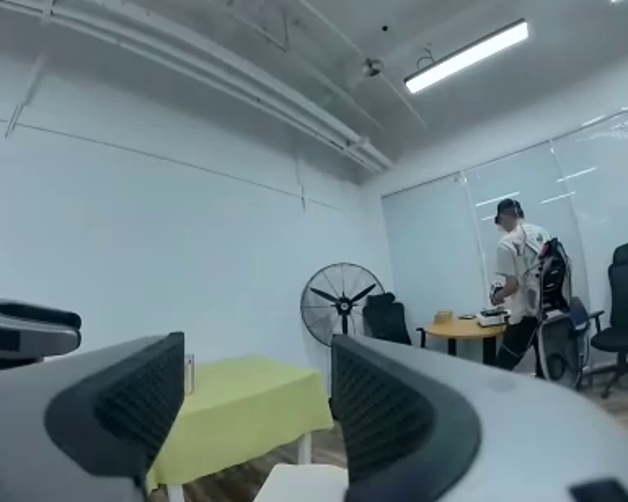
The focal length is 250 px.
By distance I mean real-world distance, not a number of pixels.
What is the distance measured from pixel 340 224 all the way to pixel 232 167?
63.91 inches

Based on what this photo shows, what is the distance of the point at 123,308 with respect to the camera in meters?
1.165

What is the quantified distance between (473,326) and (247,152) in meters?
2.705

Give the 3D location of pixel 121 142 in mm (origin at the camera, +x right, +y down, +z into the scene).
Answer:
(-1295, -736, 1250)

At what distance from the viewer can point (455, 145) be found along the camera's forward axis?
292.7 centimetres

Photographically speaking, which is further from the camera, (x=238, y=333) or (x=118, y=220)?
(x=238, y=333)

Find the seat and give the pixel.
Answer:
[299,501]

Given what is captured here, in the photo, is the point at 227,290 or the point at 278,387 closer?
the point at 278,387

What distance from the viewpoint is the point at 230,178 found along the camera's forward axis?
6.449 ft

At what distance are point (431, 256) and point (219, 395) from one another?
9.645ft

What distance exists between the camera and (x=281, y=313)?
2150 mm

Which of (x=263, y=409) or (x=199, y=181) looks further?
(x=199, y=181)

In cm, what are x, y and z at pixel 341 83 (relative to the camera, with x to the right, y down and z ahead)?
(44.9, -212.8, 282.1)

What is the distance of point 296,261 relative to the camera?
2.413 m

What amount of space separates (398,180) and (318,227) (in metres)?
1.515

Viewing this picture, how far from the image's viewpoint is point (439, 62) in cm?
177.4

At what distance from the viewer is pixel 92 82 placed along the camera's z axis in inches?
42.00

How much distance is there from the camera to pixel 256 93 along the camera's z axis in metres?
1.741
